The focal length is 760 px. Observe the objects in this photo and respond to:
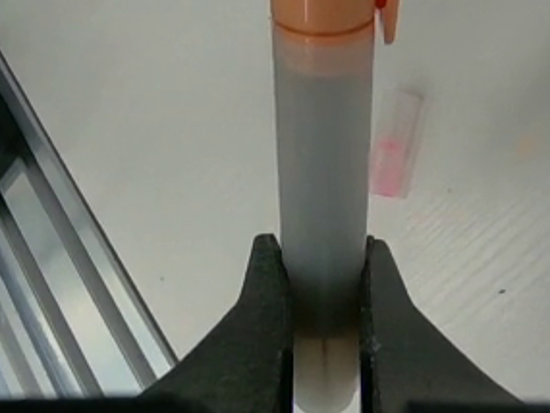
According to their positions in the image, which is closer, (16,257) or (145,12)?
(145,12)

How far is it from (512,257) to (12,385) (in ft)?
0.840

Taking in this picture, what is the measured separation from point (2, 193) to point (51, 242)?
47 mm

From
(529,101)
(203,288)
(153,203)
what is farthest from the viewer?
(153,203)

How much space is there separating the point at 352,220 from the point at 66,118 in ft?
0.969

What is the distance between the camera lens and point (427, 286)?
267 mm

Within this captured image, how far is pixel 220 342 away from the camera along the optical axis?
0.098 m

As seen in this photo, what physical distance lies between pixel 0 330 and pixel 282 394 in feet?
1.128

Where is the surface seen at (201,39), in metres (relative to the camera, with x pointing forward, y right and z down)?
(0.337, -0.032, -0.075)

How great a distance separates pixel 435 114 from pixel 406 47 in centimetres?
2.9

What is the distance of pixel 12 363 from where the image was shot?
1.266 feet

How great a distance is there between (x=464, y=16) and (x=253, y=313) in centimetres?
19.4

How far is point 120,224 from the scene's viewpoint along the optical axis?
1.165ft

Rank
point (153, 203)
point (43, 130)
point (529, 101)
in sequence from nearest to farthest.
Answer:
point (529, 101) → point (153, 203) → point (43, 130)

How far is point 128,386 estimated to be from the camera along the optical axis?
1.123 feet

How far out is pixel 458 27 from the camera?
26.7 cm

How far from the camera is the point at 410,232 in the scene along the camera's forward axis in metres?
0.272

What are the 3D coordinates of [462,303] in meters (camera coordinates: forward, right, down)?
(0.259, 0.065, 0.034)

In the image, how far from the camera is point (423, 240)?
0.269 m

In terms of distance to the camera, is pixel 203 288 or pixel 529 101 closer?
pixel 529 101

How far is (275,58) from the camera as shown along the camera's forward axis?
0.101 meters

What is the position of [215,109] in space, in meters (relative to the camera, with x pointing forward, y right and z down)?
(0.329, -0.025, -0.043)
